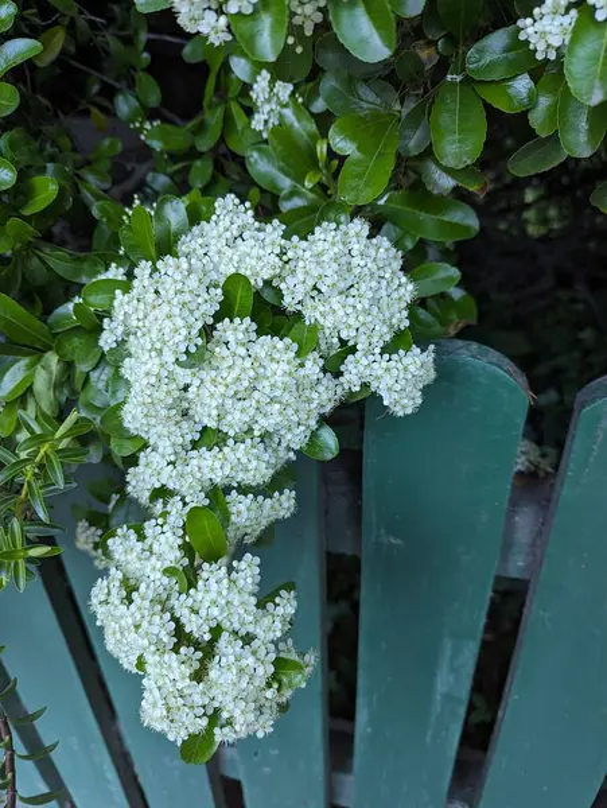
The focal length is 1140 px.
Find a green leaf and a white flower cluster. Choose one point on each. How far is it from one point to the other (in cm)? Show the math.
Green leaf: pixel (430, 216), depth ≈ 59.5 cm
White flower cluster: pixel (234, 447), depth ≈ 54.3 cm
Difference across the image ≈ 15.5 cm
Depth difference = 59.5 − 54.3 = 5.2 cm
Total distance = √(difference across the image² + depth difference²) = √(15.5² + 5.2²) = 16.3 cm
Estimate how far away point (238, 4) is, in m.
0.48
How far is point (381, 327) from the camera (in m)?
0.55
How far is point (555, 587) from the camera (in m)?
0.66
